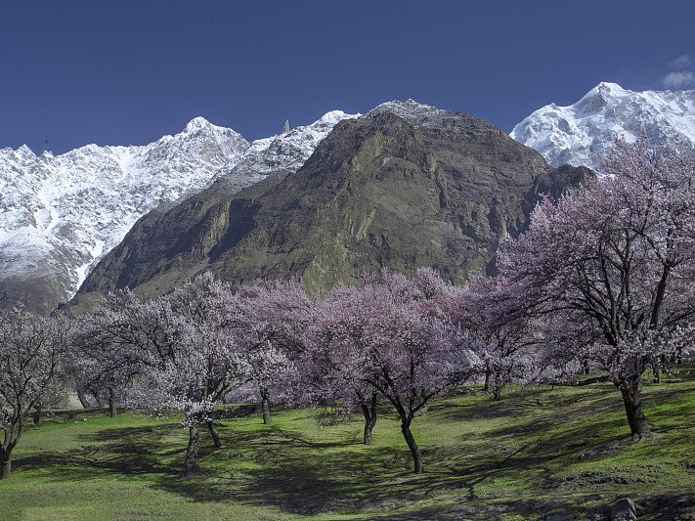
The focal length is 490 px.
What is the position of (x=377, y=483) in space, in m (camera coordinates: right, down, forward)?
(1.41, 10.38, 23.03)

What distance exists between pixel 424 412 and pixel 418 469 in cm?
2025

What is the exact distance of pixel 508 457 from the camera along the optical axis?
2357 cm

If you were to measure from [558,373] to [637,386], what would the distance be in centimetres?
277

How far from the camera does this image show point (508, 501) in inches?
587

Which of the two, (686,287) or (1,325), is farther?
(1,325)

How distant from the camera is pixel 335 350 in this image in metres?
25.2

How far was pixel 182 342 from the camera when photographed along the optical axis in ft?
98.0

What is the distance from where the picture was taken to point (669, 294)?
20.6 meters

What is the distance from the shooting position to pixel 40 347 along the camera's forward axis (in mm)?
31806

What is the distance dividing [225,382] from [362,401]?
846 centimetres

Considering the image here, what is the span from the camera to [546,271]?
59.9ft

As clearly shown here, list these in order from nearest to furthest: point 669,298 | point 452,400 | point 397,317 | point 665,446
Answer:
point 665,446 → point 669,298 → point 397,317 → point 452,400

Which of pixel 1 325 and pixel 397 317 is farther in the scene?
pixel 1 325

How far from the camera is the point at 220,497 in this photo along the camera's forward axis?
876 inches

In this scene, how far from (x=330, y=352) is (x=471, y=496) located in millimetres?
10766

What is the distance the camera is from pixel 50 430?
138ft

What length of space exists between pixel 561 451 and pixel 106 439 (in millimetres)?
31508

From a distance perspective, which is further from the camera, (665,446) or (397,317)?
(397,317)

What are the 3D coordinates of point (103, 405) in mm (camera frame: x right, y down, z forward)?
(-38355, 22731, 78101)

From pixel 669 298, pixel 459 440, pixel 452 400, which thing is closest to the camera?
pixel 669 298

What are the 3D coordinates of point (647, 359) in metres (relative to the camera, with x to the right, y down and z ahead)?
(10.63, 3.50, 17.42)

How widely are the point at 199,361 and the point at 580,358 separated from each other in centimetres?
1930
